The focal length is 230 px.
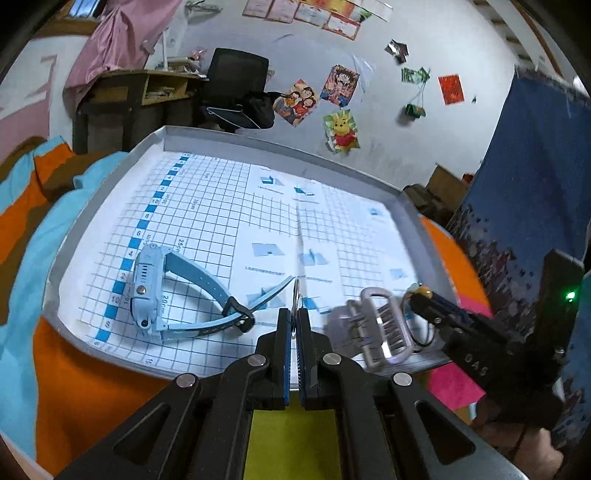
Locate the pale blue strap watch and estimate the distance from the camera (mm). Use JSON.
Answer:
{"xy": [148, 292], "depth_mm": 99}

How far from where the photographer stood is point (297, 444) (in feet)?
0.407

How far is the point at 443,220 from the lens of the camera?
1.120 m

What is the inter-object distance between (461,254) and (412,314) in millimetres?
309

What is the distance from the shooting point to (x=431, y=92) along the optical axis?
56.97 inches

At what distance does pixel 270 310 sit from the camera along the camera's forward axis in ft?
0.518

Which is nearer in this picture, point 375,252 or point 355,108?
point 375,252

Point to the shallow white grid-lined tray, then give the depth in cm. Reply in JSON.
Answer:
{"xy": [107, 177], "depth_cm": 13.9}

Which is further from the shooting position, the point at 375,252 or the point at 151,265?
the point at 375,252

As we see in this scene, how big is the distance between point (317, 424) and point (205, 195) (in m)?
0.220

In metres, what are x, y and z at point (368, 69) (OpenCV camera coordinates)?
(0.652, -1.592, 1.360)

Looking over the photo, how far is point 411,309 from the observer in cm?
19.0

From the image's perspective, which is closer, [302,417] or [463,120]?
[302,417]

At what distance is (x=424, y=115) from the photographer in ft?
5.055

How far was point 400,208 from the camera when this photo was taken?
0.984 feet

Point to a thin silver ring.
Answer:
(296,295)

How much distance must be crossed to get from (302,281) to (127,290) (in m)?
0.135

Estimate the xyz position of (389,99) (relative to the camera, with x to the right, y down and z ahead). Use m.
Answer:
(0.877, -1.413, 1.542)

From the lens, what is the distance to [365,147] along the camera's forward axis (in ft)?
6.084
